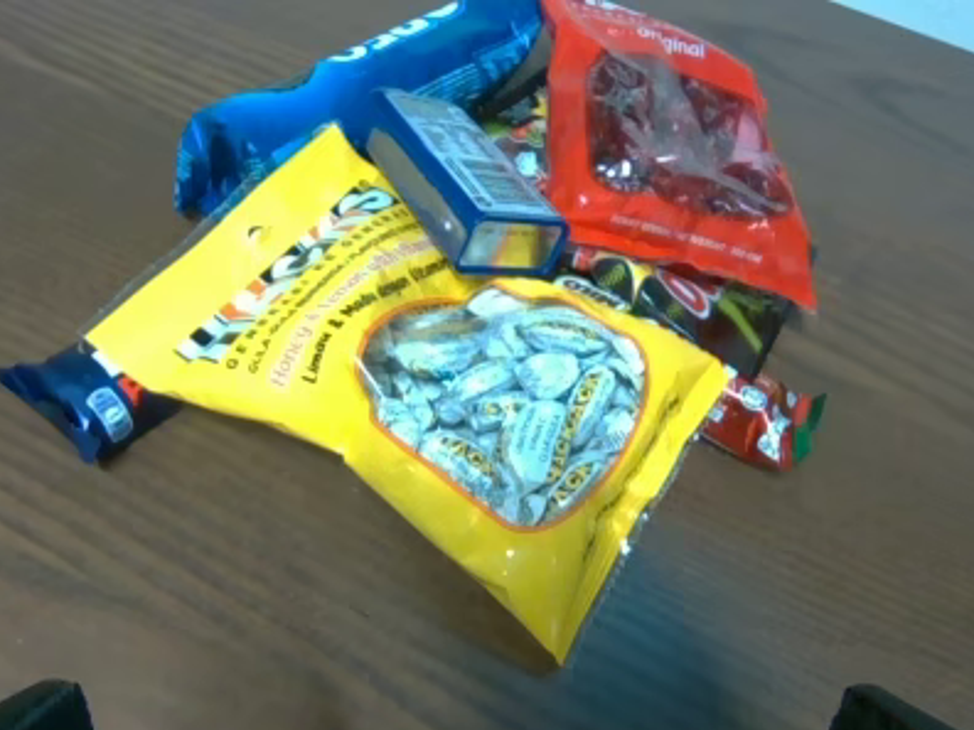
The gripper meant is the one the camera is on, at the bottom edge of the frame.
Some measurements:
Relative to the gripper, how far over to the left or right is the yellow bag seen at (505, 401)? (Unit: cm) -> right by 1.5
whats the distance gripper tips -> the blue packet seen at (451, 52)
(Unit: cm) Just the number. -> 27.7
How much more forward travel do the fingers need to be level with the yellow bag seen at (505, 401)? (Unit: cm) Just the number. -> 13.5
